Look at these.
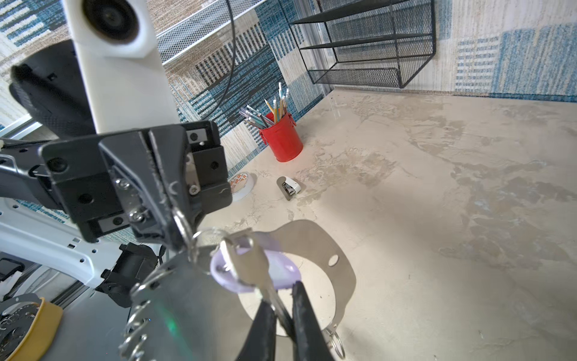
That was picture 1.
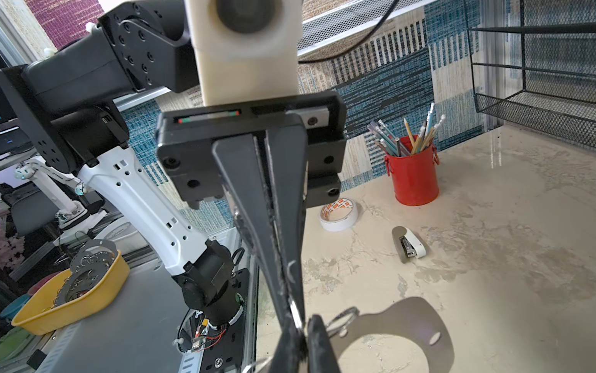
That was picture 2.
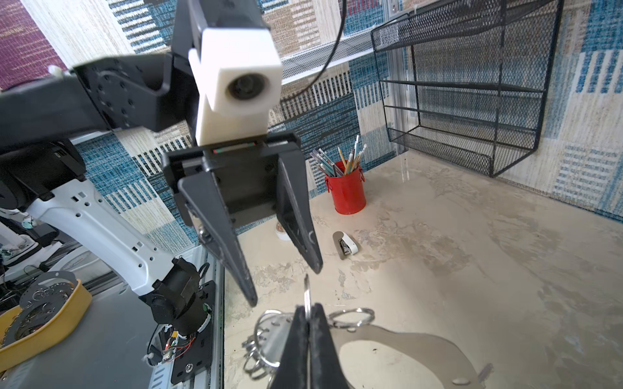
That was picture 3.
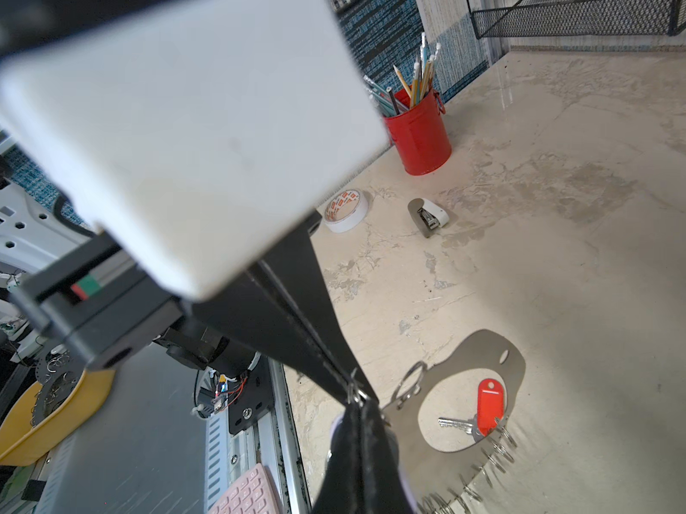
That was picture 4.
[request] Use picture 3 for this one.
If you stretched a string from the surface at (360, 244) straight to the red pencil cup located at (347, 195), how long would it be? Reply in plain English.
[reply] The red pencil cup located at (347, 195) lies at a distance from the surface at (360, 244) of about 5.1 inches.
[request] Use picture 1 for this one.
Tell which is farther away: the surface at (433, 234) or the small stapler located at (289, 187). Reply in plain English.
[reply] From the camera's viewpoint, the farther of the surface at (433, 234) and the small stapler located at (289, 187) is the small stapler located at (289, 187).
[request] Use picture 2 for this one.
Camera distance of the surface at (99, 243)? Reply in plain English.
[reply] Relative to the camera, the surface at (99, 243) sits at a depth of 30.7 inches.
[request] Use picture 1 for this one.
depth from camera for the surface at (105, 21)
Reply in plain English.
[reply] The distance between the lens and the surface at (105, 21) is 4.2 inches.
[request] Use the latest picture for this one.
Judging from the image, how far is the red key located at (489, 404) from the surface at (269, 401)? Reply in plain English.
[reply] The actual distance between the red key located at (489, 404) and the surface at (269, 401) is close to 11.1 inches.
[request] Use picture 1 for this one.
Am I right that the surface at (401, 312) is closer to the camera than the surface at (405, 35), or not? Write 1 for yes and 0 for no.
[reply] 1
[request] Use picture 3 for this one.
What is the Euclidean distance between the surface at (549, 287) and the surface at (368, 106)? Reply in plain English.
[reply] The distance of the surface at (549, 287) from the surface at (368, 106) is about 24.2 inches.
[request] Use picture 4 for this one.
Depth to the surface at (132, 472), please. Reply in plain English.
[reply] From where the picture was taken, the surface at (132, 472) is about 18.6 inches away.
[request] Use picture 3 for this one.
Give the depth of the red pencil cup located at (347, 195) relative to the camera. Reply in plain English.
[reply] The depth of the red pencil cup located at (347, 195) is 23.0 inches.
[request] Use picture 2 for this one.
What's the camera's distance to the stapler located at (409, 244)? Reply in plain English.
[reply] The z-distance from the camera to the stapler located at (409, 244) is 17.8 inches.
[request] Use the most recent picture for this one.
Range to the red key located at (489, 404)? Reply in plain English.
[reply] The depth of the red key located at (489, 404) is 10.4 inches.
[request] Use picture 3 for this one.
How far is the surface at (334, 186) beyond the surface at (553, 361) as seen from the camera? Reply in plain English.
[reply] The extra depth of the surface at (334, 186) over the surface at (553, 361) is 12.3 inches.
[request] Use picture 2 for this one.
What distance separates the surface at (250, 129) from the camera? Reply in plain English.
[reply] Along the camera's viewing axis, the surface at (250, 129) is 5.3 inches out.
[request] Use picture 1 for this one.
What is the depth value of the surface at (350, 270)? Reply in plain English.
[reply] The distance between the camera and the surface at (350, 270) comes out to 12.6 inches.
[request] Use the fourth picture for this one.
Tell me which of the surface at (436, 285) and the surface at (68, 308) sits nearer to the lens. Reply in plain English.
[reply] Of the surface at (436, 285) and the surface at (68, 308), nearest the camera position is the surface at (68, 308).
